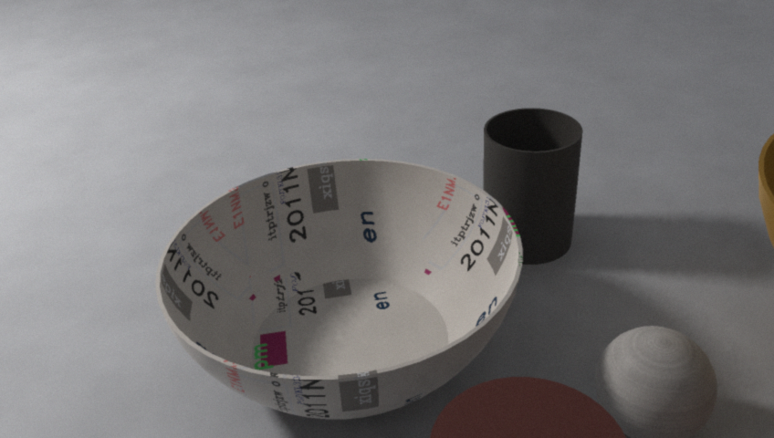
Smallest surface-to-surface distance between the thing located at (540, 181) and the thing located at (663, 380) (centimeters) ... 7.9
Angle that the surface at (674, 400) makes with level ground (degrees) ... 60
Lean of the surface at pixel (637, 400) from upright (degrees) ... 26
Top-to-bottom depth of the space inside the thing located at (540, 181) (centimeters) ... 5.1
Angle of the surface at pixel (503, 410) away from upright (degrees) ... 90
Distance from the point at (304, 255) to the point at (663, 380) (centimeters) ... 16.6
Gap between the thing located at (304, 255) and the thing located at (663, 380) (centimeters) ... 3.6
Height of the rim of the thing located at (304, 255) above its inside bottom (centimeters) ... 4.7
